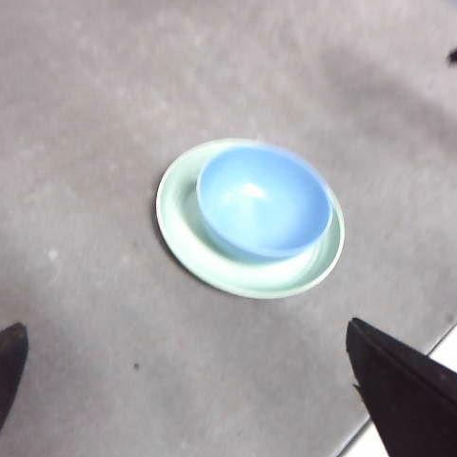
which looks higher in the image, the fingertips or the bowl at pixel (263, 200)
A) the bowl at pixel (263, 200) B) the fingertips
A
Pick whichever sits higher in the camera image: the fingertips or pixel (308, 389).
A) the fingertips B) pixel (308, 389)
A
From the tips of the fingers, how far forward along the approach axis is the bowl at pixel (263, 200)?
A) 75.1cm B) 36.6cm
B
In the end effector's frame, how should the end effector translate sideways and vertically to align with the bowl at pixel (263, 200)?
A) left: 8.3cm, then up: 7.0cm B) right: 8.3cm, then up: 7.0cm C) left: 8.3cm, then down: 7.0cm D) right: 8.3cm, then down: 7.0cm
D
